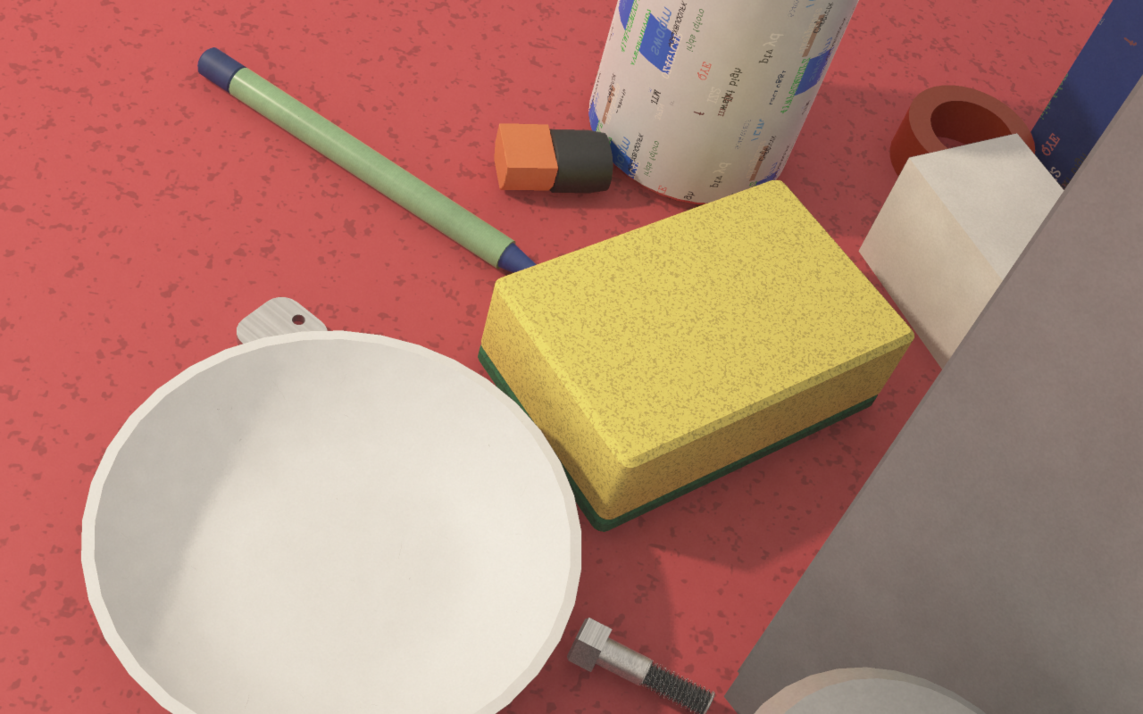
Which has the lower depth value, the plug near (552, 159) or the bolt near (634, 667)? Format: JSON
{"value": "bolt"}
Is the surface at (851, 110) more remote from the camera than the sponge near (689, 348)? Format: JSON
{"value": true}
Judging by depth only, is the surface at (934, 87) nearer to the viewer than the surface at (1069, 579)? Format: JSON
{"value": false}
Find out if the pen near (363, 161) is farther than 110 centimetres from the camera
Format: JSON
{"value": false}
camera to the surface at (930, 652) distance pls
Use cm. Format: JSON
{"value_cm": 30.7}
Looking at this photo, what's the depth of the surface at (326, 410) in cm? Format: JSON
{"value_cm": 40.4}
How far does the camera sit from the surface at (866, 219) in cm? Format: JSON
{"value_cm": 51.1}
